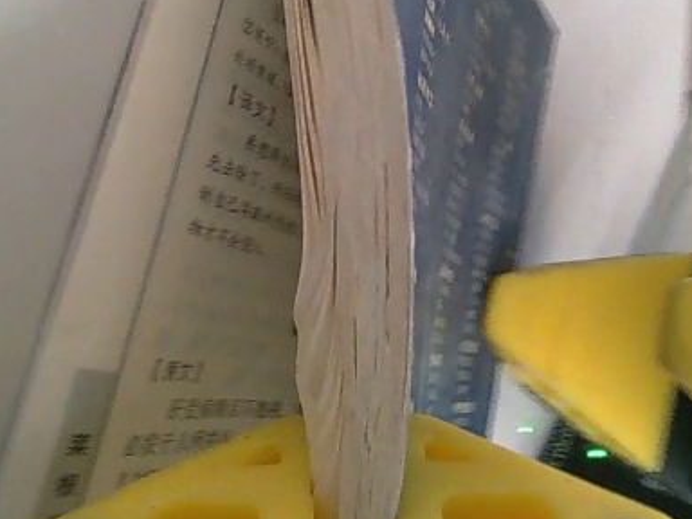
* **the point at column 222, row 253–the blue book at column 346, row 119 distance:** 4.4 cm
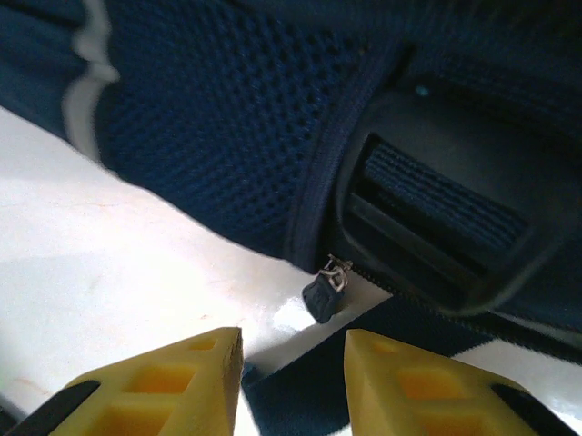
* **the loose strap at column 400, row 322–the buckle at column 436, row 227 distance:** 6.3 cm
